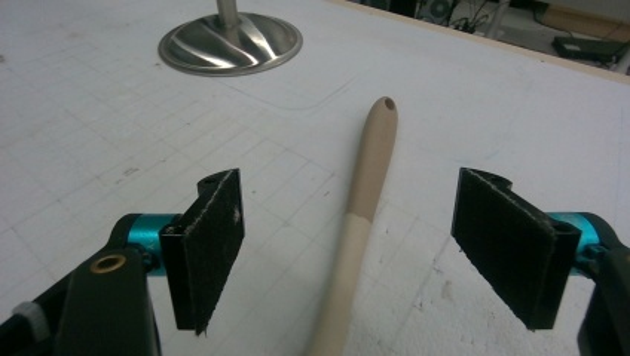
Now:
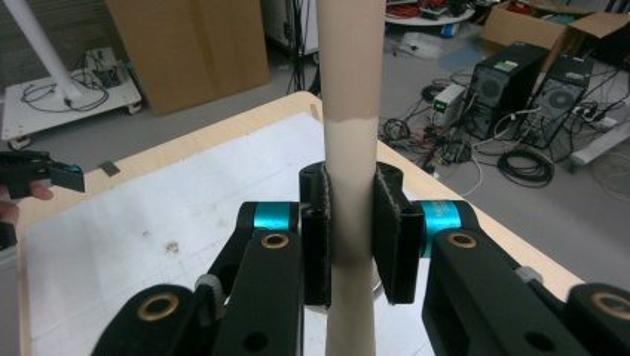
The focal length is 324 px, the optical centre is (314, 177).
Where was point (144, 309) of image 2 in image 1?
on the gripper
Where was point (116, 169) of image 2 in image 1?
out of view
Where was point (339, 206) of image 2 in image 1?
moved
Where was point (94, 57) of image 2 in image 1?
out of view
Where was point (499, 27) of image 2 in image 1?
out of view
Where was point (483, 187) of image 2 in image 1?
hidden
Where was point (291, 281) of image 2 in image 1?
on the gripper
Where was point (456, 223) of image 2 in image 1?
on the gripper
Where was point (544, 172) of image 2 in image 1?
hidden
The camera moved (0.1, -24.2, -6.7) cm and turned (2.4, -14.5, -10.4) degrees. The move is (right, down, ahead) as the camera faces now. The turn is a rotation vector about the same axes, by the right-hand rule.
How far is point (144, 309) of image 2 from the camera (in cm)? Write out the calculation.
In image 1: it moves with the camera, so can't triangulate
Depth by eye ≈ 5.3 cm
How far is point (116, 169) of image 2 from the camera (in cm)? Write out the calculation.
In image 1: out of view, so can't triangulate
Depth by eye ≈ 59.1 cm
